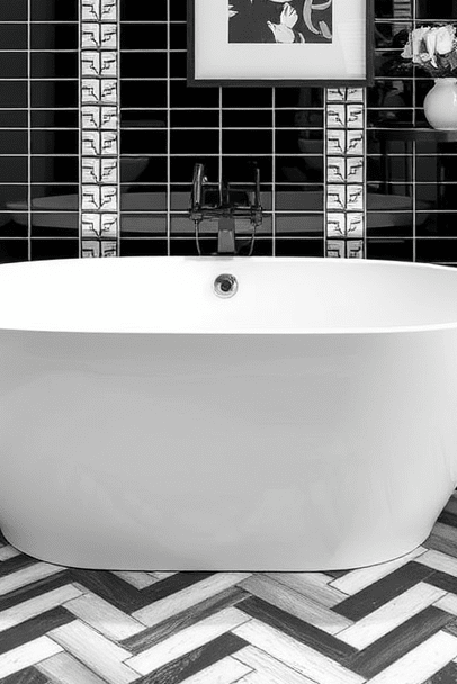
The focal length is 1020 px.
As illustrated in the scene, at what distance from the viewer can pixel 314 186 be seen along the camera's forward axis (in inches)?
133

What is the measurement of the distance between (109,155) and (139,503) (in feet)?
4.89

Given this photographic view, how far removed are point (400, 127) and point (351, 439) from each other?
1.48 m

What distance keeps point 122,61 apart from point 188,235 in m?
0.63

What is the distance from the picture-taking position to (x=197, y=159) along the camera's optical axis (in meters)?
3.38

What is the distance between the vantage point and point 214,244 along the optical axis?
342 centimetres

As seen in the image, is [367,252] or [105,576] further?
[367,252]

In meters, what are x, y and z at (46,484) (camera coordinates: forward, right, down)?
(2.27, -0.39, 0.30)

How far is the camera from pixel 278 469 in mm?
2204

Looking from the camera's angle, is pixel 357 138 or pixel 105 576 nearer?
pixel 105 576

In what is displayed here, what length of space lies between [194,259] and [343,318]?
0.50 meters

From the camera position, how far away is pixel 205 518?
7.48 ft

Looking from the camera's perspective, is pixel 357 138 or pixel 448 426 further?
pixel 357 138

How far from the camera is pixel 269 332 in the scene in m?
2.04

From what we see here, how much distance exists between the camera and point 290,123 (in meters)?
3.34

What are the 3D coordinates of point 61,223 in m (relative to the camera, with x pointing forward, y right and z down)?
(3.41, -0.57, -0.40)

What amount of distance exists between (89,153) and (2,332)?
1.42 metres

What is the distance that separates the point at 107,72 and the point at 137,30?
0.57ft

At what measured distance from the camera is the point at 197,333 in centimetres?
205

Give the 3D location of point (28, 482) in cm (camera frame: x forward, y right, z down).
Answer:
(228, -43, 30)

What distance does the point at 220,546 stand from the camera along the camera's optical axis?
2331 mm
